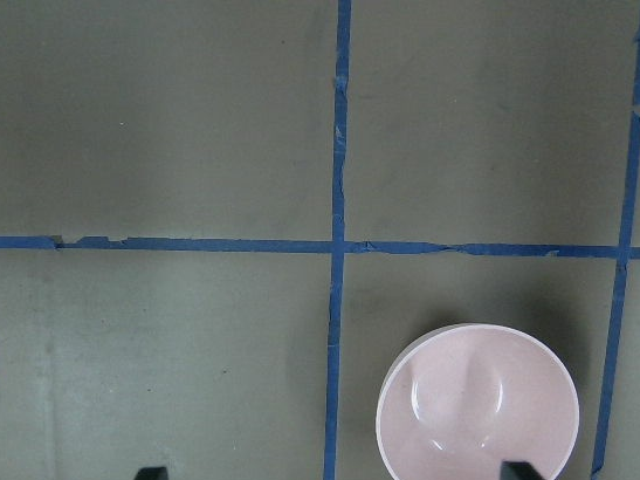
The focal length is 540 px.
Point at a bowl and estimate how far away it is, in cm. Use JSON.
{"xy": [479, 420], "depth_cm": 46.4}
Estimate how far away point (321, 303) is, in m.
0.454
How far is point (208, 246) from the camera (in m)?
0.447
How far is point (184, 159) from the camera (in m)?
0.436
